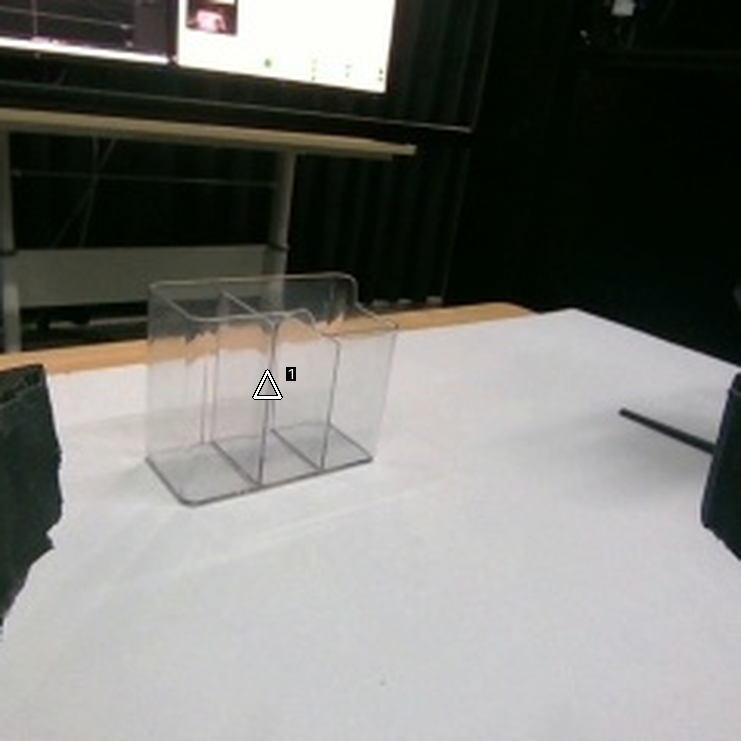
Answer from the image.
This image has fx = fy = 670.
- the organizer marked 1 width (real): 134 millimetres
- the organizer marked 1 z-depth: 339 millimetres
